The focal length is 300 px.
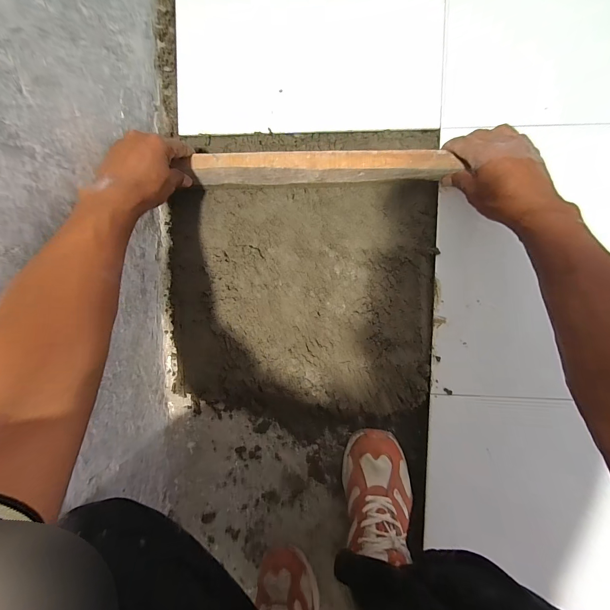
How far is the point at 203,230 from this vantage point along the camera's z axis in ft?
1.574

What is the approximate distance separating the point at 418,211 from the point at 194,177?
33.9cm

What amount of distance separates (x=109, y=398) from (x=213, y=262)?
236 mm

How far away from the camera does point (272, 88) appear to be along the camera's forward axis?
0.458 m

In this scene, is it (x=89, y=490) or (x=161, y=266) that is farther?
(x=161, y=266)

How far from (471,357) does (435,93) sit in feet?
1.752

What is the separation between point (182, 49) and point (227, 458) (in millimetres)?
680

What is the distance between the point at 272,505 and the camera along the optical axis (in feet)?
1.784

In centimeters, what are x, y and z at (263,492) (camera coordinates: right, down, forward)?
(-7.6, 34.1, 54.3)

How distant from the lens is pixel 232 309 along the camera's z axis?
1.597 feet

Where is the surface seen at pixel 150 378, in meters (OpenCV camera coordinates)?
(-0.247, 0.118, 0.479)

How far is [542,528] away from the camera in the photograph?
0.458 meters

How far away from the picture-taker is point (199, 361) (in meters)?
0.493

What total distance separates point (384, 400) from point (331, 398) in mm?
85

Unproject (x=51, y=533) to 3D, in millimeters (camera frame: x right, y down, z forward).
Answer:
(-173, 156, 204)

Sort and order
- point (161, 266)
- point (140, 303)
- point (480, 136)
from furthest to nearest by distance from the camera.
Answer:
point (161, 266), point (140, 303), point (480, 136)

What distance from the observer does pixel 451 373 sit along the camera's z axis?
2.383ft

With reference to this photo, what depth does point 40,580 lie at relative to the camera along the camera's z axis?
0.646ft

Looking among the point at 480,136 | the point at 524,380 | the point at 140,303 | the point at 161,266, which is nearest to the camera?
the point at 480,136

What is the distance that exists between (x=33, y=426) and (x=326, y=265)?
0.377 meters

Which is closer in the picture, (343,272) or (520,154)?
(520,154)

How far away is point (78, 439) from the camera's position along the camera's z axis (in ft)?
0.741

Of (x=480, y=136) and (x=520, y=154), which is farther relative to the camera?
(x=480, y=136)
